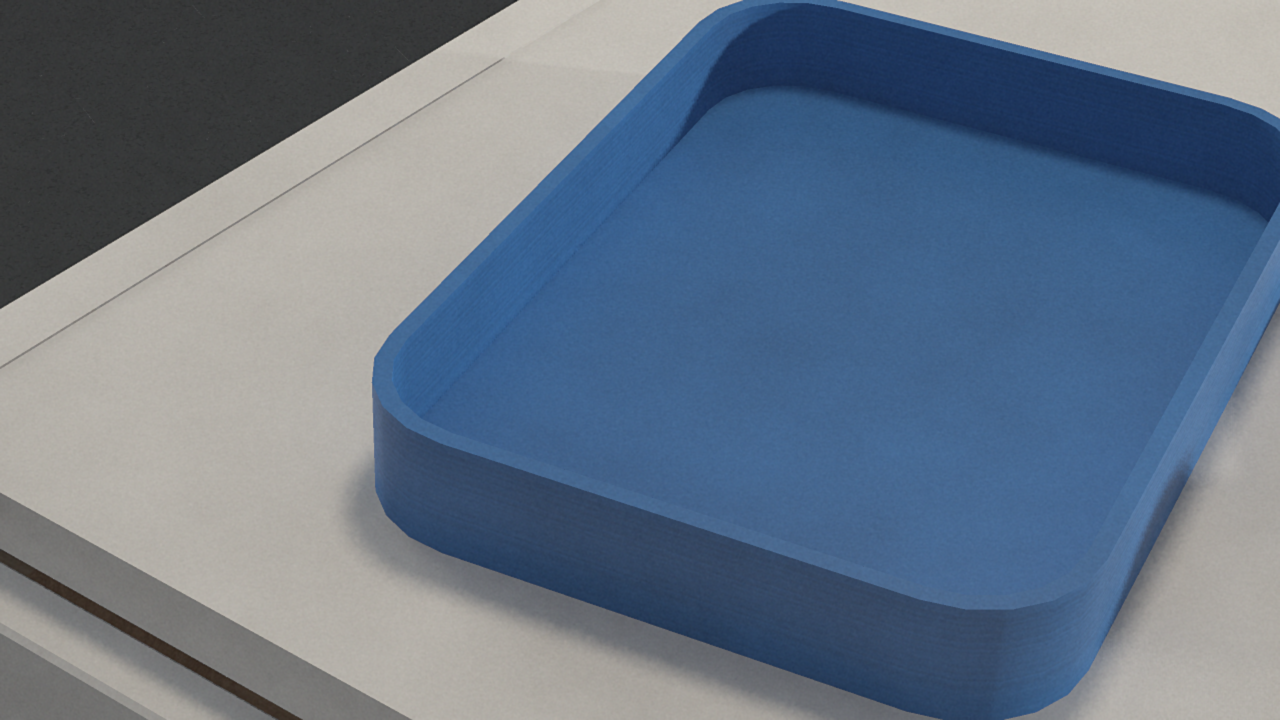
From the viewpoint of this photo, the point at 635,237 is 19 in away.
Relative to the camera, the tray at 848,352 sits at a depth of 18 in.
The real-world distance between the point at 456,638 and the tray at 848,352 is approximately 4 in.
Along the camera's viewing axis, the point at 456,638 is 16 in out.
